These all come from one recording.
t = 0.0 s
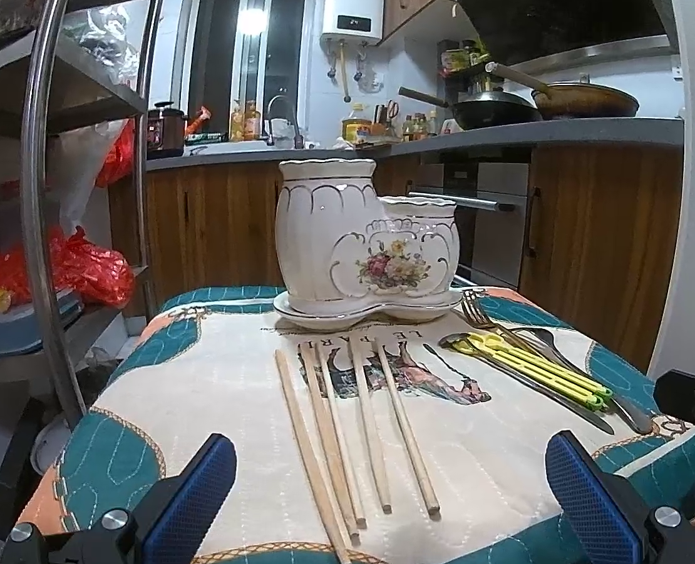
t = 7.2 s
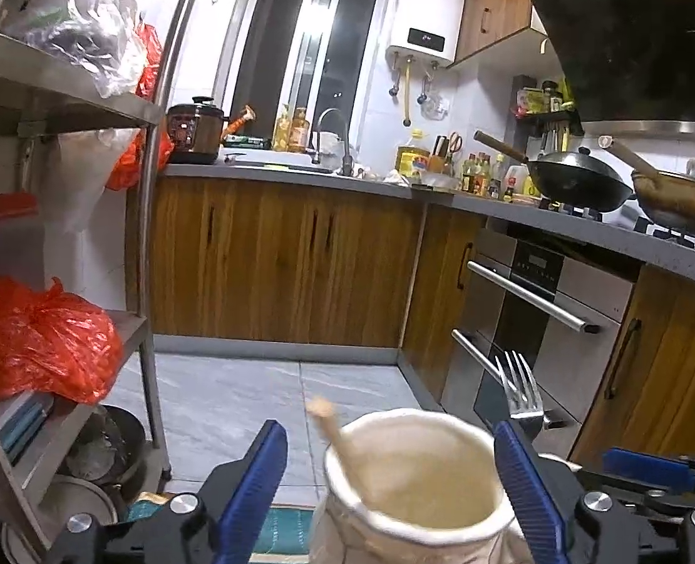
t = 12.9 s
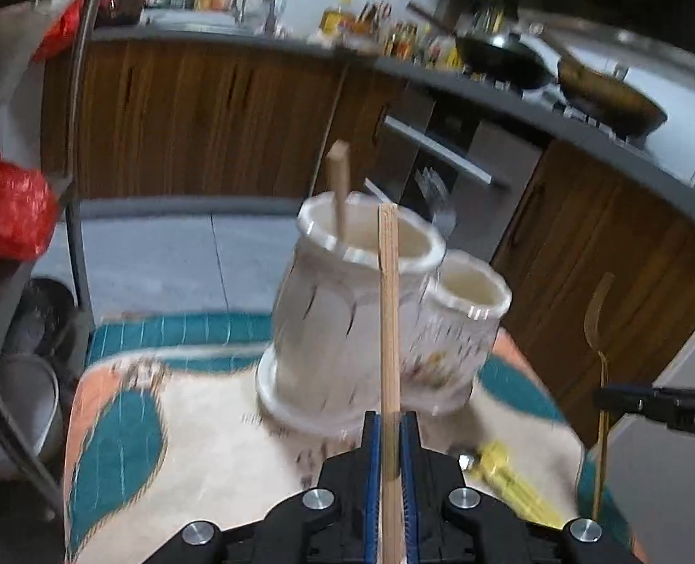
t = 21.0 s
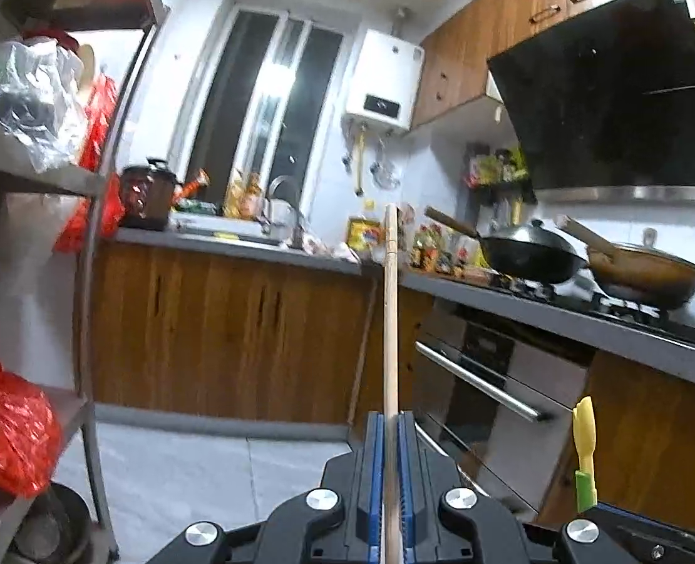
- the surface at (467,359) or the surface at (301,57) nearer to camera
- the surface at (467,359)
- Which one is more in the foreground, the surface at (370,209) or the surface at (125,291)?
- the surface at (125,291)
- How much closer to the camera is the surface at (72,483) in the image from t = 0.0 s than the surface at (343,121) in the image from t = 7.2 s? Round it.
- 182 centimetres
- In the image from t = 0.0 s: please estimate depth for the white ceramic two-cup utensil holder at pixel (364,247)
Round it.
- around 32 centimetres
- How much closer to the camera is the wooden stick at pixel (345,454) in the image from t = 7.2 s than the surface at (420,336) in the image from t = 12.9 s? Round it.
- 8 centimetres
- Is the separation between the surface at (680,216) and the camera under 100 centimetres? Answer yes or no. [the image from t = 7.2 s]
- yes
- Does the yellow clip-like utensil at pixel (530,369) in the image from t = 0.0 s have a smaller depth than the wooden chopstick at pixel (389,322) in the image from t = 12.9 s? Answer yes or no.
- no
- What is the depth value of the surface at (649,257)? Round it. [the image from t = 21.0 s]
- around 62 centimetres
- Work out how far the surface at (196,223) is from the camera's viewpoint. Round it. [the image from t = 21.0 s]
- around 181 centimetres
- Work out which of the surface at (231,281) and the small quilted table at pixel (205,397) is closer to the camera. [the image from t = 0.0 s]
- the small quilted table at pixel (205,397)
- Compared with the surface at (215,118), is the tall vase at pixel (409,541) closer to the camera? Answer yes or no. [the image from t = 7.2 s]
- yes
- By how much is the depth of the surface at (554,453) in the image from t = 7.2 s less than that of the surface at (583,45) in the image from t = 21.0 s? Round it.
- 20 centimetres
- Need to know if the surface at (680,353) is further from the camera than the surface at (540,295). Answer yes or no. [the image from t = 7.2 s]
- no
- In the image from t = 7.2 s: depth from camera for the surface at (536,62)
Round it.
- around 140 centimetres
